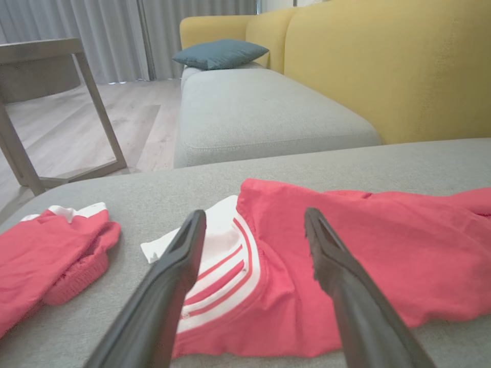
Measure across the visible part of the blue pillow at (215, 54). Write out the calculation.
Physical size ≈ 64.5 cm
Edge pixels: (173, 57), (268, 51)
Apparent size = √((268 - 173)² + (57 - 51)²) = 95 px
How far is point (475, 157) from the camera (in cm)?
42.7
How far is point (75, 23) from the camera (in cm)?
284.4
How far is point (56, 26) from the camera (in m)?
2.814
